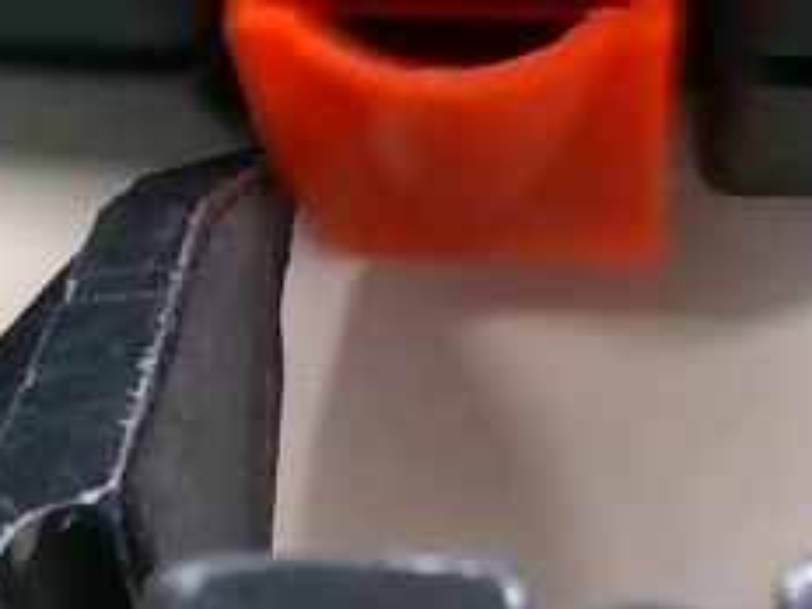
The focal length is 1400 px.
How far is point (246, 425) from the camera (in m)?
0.091
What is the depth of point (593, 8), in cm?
8.0
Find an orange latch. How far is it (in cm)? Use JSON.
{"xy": [453, 47], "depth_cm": 8.4}
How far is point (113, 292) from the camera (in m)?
0.079
